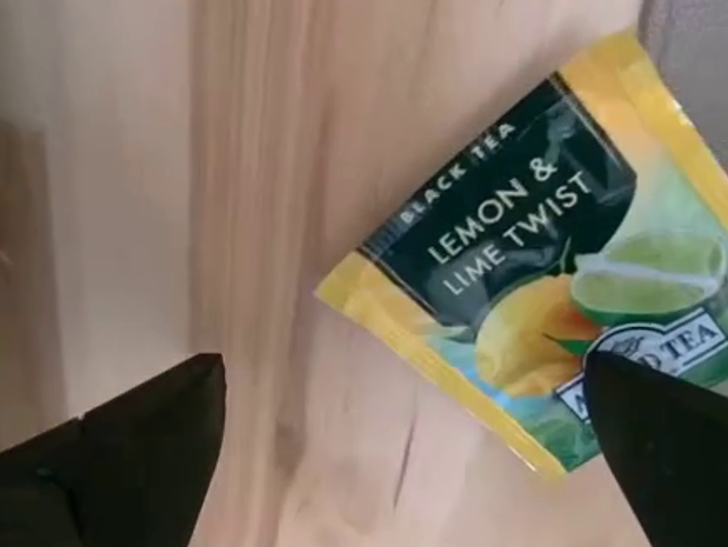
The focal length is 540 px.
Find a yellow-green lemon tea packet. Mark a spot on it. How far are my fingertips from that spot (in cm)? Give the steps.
Where the fingertips would meet: pixel (412, 379), depth ≈ 11.0 cm
Yellow-green lemon tea packet: pixel (575, 264), depth ≈ 9.2 cm
Ahead = object depth − fingertip depth = 9.2 − 11.0 = -1.8 cm
Right of the fingertips ≈ 2.6 cm
Down from the fingertips ≈ -2.3 cm
Distance = √(ahead² + right² + down²) = √((-1.8)² + 2.6² + (-2.3)²) = 3.9 cm
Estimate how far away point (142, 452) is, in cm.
7.3
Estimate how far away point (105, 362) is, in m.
0.108
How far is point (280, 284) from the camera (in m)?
0.101
